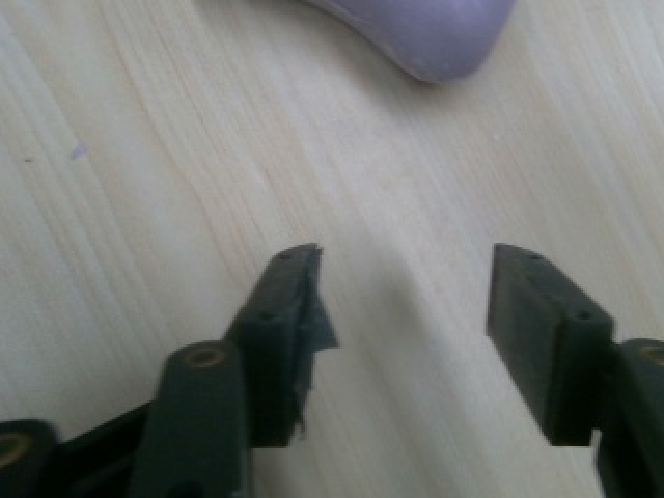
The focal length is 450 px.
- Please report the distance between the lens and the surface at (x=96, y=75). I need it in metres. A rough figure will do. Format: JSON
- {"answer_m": 0.14}
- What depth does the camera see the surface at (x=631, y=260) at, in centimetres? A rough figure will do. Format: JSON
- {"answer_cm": 15}
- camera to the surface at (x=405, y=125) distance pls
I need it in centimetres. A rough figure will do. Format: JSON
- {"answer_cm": 15}
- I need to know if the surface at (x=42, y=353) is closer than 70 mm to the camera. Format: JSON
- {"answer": false}
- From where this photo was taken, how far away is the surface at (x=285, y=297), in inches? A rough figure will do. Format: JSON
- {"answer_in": 3}
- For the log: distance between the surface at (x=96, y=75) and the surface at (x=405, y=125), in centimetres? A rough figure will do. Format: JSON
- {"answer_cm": 10}
